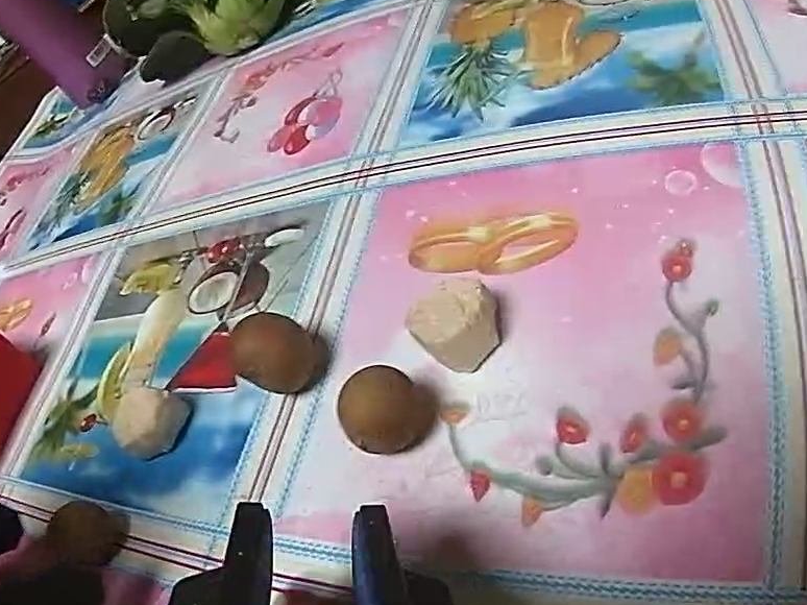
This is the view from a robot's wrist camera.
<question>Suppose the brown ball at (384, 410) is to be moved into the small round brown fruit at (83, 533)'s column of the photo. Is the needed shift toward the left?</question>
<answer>yes</answer>
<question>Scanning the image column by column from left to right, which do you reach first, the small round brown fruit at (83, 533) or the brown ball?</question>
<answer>the small round brown fruit</answer>
